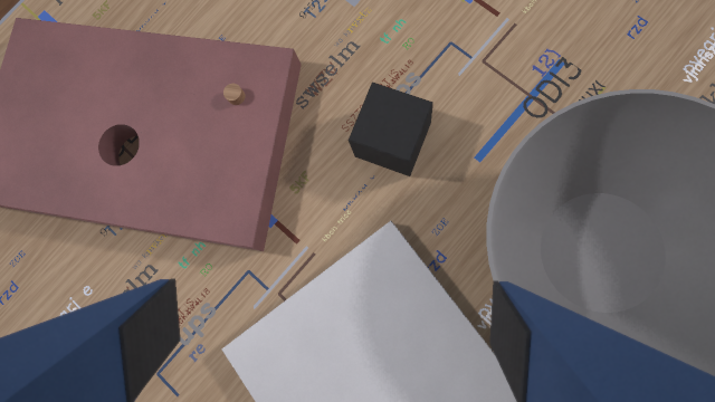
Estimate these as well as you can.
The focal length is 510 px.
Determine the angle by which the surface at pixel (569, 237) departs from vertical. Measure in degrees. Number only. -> 90
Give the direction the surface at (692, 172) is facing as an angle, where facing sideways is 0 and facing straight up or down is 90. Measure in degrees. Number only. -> 36
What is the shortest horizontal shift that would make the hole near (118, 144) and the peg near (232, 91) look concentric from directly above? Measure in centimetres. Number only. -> 8
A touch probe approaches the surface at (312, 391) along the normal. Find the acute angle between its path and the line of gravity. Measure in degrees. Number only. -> 0
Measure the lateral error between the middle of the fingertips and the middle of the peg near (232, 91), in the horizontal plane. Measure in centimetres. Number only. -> 15
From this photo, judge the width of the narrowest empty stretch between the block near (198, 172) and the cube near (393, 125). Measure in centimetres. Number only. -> 5
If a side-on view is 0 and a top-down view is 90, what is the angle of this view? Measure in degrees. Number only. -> 78
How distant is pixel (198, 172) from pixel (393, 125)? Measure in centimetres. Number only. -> 12
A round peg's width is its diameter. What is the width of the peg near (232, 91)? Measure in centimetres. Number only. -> 1
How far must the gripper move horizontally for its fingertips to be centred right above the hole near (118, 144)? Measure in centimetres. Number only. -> 18
